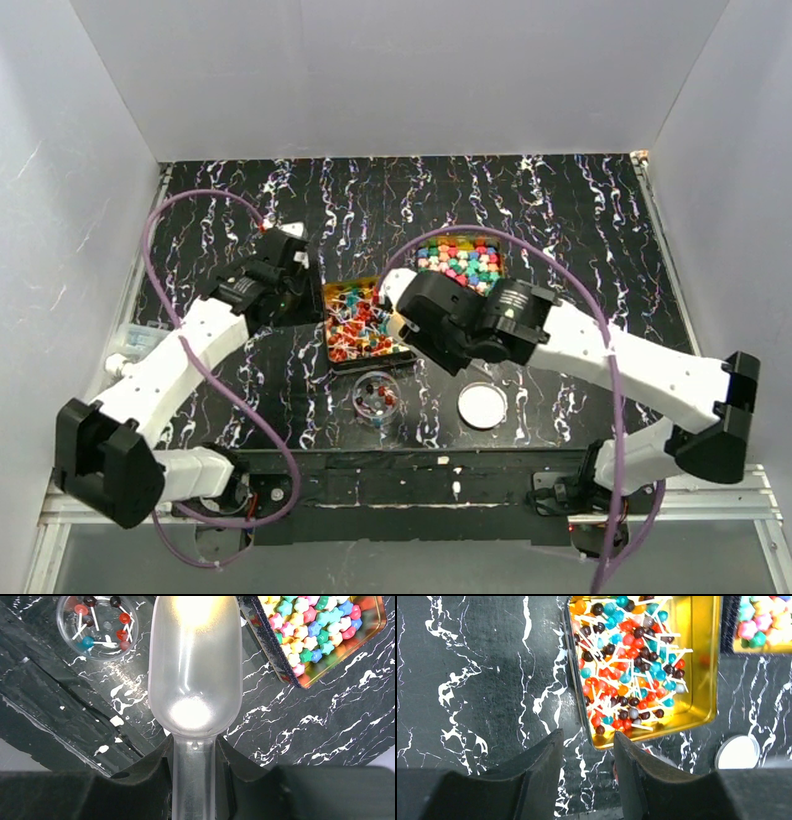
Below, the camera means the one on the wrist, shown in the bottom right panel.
Input: quick check: the candies at (625, 666) left or right of the tool tip
Output: Right.
Input: What is the distance that the fingertips are from the gold tin at (704, 666)?
Output: 19.6 cm.
Input: Tell me the along-axis distance from the gripper's tips to the candies at (625, 666).
Output: 12.2 cm.
